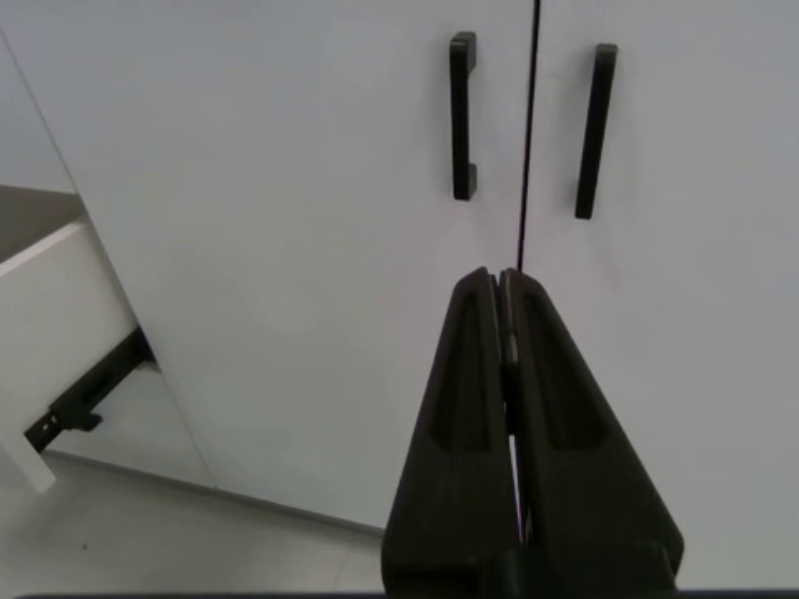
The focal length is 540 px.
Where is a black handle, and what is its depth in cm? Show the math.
Location: (605, 50)
Edges: (582, 219), (607, 44)
Size in the image = sqrt((607 - 582)^2 + (219 - 44)^2) = 177 px
True size: about 10.1 cm
Depth = focal length * true size / size in the image = 540 * 10.1 / 177 = 30.8 cm
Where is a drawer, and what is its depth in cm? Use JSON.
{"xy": [32, 316], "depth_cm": 47.1}
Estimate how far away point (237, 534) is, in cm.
75.6
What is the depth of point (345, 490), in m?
0.653
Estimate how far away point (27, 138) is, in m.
0.452
